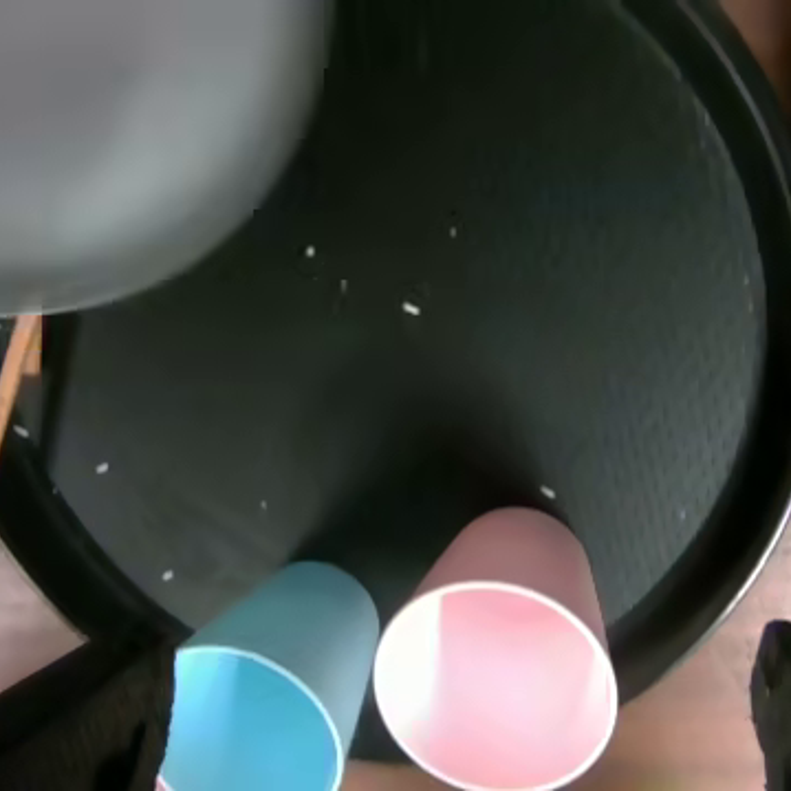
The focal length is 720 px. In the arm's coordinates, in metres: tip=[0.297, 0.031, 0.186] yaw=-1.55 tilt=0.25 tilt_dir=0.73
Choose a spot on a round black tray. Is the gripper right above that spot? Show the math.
Round black tray: pixel (496, 324)
Going straight down, the gripper lands at: (541, 367)
Offset right in the picture ≈ -0.018 m
Offset up in the picture ≈ 0.016 m
Picture right, in the arm's axes = (cos(yaw), sin(yaw)) = (cos(-1.55), sin(-1.55)) = (0.021, -1.000)
Picture up, in the arm's axes = (-sin(yaw), cos(yaw)) = (1.000, 0.021)
Move = offset right * picture right + offset up * picture up = -0.018 * (0.021, -1.000) + 0.016 * (1.000, 0.021) = (0.016, 0.018) m
Target = tip + move = (0.297, 0.031) + (0.016, 0.018) = (0.313, 0.049) m
Distance to move = sqrt(0.016^2 + 0.018^2) = 0.024 m
Lined up (within 0.02 m)? 0.024 >= 0.02, so no
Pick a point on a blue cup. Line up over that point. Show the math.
Blue cup: pixel (276, 662)
Going straight down, the gripper lands at: (541, 367)
Offset right in the picture ≈ -0.079 m
Offset up in the picture ≈ -0.085 m
Picture right, in the arm's axes = (cos(yaw), sin(yaw)) = (cos(-1.55), sin(-1.55)) = (0.021, -1.000)
Picture up, in the arm's axes = (-sin(yaw), cos(yaw)) = (1.000, 0.021)
Move = offset right * picture right + offset up * picture up = -0.079 * (0.021, -1.000) + (-0.085) * (1.000, 0.021) = (-0.087, 0.077) m
Target = tip + move = (0.297, 0.031) + (-0.087, 0.077) = (0.210, 0.108) m
Distance to move = sqrt((-0.087)^2 + 0.077^2) = 0.116 m
Lined up to begin with (within 0.02 m)? 0.116 >= 0.02, so no
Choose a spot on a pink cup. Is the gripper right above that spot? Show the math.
Pink cup: pixel (496, 679)
Going straight down, the gripper lands at: (541, 367)
Offset right in the picture ≈ -0.008 m
Offset up in the picture ≈ -0.091 m
Picture right, in the arm's axes = (cos(yaw), sin(yaw)) = (cos(-1.55), sin(-1.55)) = (0.021, -1.000)
Picture up, in the arm's axes = (-sin(yaw), cos(yaw)) = (1.000, 0.021)
Move = offset right * picture right + offset up * picture up = -0.008 * (0.021, -1.000) + (-0.091) * (1.000, 0.021) = (-0.091, 0.006) m
Target = tip + move = (0.297, 0.031) + (-0.091, 0.006) = (0.206, 0.037) m
Distance to move = sqrt((-0.091)^2 + 0.006^2) = 0.091 m
Lined up (within 0.02 m)? 0.091 >= 0.02, so no
